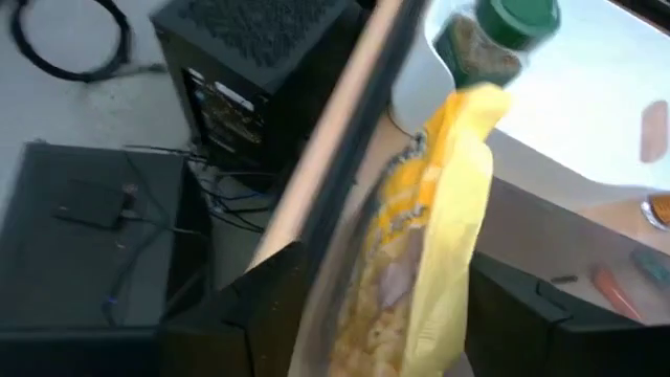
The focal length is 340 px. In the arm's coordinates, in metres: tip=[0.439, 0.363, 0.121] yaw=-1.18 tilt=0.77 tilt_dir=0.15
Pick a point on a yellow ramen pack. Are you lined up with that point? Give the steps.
Yellow ramen pack: pixel (403, 308)
Going straight down, the gripper lands at: (369, 251)
Offset right in the picture ≈ 0.003 m
Offset up in the picture ≈ -0.020 m
Picture right, in the arm's axes = (cos(yaw), sin(yaw)) = (cos(-1.18), sin(-1.18)) = (0.381, -0.925)
Picture up, in the arm's axes = (-sin(yaw), cos(yaw)) = (0.925, 0.381)
Move = offset right · picture right + offset up · picture up = 0.003 · (0.381, -0.925) + (-0.020) · (0.925, 0.381) = (-0.017, -0.010) m
Goal = tip + move = (0.439, 0.363) + (-0.017, -0.010) = (0.422, 0.353) m
Distance to move = √((-0.017)² + (-0.010)²) = 0.01972 m
Lined up (within 0.02 m)? 0.01972 < 0.02, so yes
